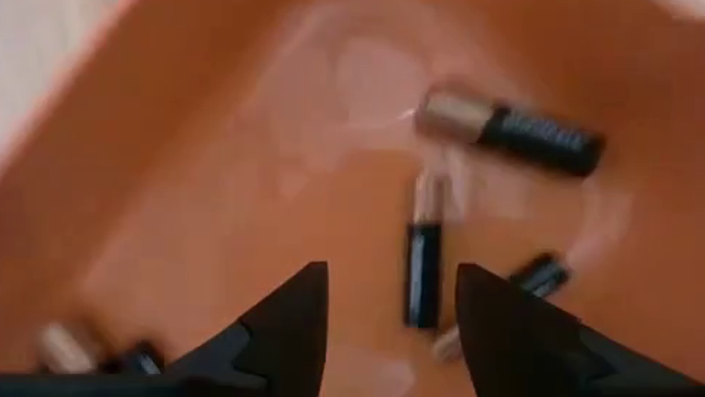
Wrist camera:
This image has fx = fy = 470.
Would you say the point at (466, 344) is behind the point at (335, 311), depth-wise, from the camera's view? no
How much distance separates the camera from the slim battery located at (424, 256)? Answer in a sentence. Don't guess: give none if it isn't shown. Its depth is about 134 millimetres.
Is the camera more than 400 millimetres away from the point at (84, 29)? no
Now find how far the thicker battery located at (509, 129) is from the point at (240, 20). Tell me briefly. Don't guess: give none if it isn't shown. Roughly 84 millimetres in a straight line.
